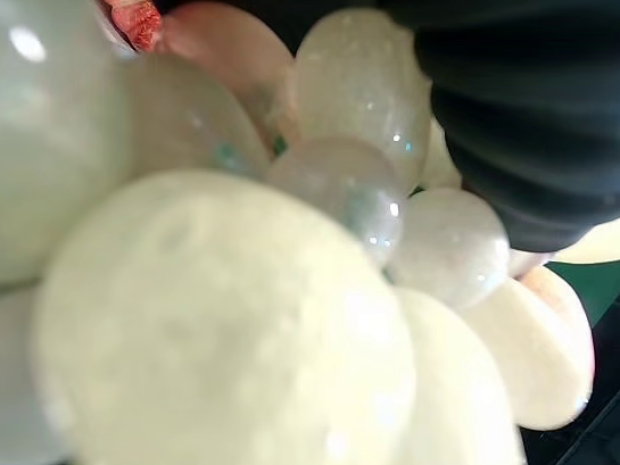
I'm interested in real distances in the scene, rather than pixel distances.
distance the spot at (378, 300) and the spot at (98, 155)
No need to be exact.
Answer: About 0.05 m.
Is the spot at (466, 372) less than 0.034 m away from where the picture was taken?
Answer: no
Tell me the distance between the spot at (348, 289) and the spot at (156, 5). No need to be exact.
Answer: About 0.06 m, straight-line.
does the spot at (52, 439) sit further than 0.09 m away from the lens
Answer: no
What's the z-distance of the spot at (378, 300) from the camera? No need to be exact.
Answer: That's 0.06 m.
